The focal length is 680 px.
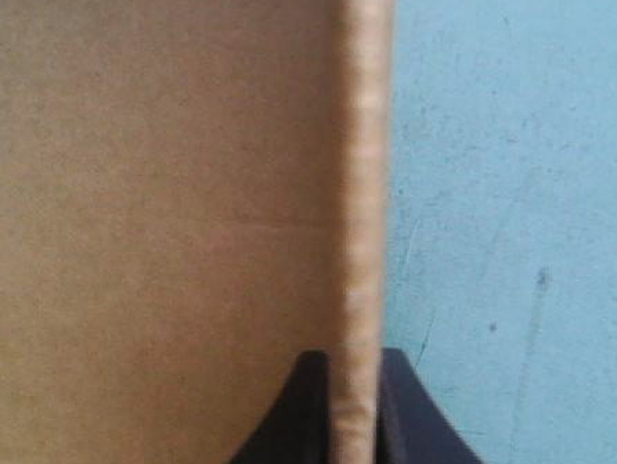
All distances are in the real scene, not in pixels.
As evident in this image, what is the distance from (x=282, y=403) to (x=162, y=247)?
8.2cm

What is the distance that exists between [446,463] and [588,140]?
12.75 inches

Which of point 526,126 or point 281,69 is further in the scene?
point 526,126

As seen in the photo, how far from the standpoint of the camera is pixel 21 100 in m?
0.17

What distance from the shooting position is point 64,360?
179 mm

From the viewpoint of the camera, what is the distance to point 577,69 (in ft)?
1.22

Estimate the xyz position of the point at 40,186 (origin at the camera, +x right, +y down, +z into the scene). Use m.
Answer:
(-0.065, -0.011, 0.171)

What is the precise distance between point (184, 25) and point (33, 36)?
3.6 cm

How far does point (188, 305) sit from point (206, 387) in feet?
0.07

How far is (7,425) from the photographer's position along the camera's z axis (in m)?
0.18

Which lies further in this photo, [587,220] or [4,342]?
[587,220]

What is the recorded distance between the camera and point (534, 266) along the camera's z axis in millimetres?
358

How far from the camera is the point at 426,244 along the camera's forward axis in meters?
0.36

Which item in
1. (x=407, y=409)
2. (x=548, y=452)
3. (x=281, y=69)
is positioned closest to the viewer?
(x=407, y=409)

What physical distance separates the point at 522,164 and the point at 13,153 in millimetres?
272

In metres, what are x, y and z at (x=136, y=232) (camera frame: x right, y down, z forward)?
(-0.042, 0.000, 0.171)

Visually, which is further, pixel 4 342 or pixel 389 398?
pixel 4 342

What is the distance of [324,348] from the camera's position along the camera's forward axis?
0.17 meters

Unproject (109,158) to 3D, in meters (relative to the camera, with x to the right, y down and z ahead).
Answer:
(-0.048, -0.018, 0.168)

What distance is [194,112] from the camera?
0.16 meters

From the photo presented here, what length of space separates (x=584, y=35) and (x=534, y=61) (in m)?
0.03

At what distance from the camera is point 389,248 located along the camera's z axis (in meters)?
0.36

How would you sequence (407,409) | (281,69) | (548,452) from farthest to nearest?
(548,452), (281,69), (407,409)
